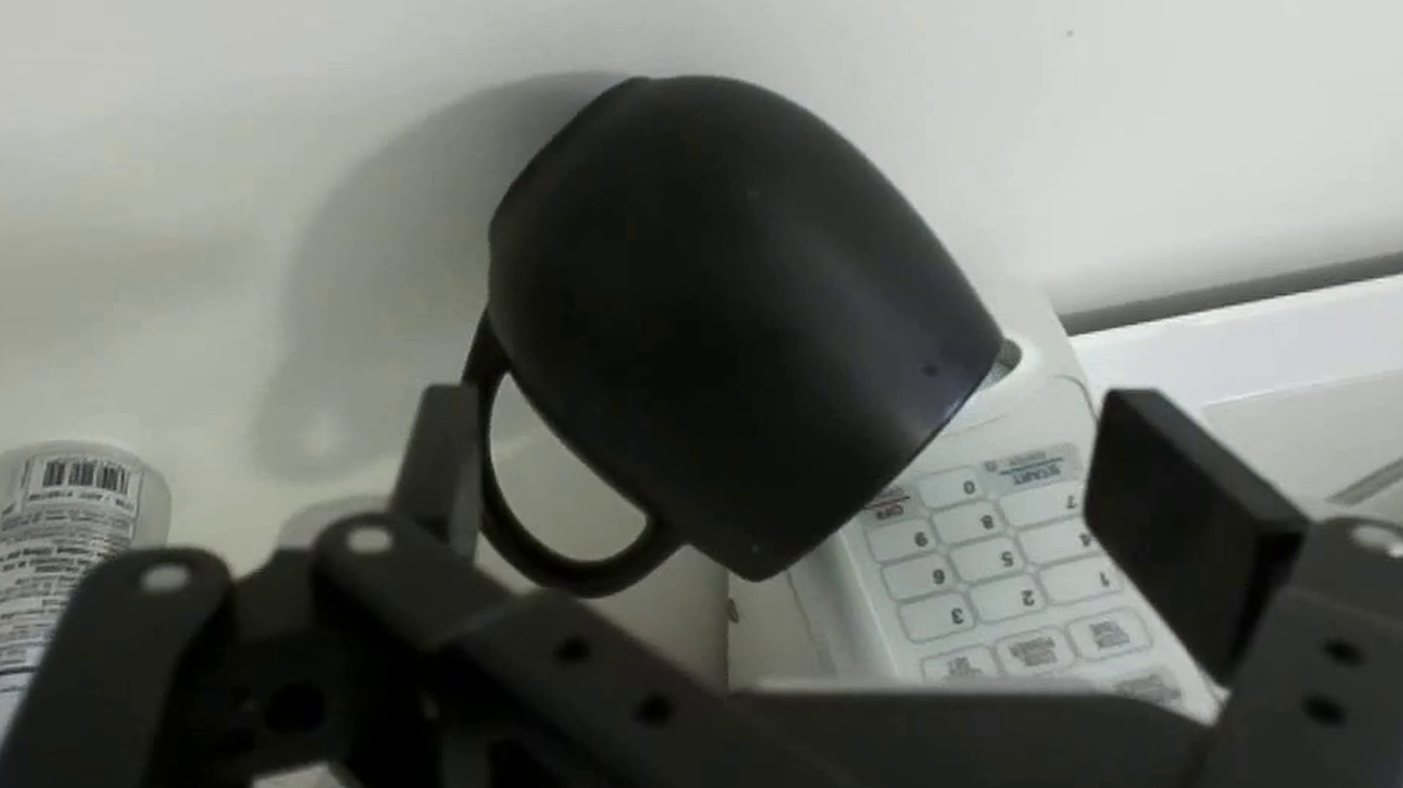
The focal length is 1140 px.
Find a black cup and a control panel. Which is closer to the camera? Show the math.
Black cup: pixel (724, 303), depth ≈ 24.0 cm
Control panel: pixel (1004, 563), depth ≈ 29.5 cm
Depths: 24.0 < 29.5
Answer: black cup
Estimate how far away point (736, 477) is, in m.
0.246
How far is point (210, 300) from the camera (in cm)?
33.8
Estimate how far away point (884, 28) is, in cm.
30.7
